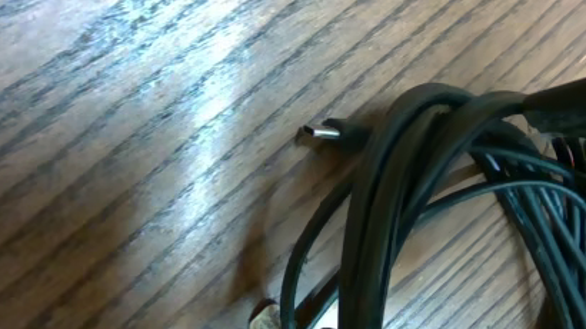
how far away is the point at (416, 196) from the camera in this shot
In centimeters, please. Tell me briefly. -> 9.2cm.
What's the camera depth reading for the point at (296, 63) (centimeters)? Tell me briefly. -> 11.6cm.
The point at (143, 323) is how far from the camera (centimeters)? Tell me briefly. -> 10.5cm.
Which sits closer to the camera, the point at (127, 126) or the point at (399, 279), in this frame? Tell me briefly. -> The point at (127, 126) is the nearer one.
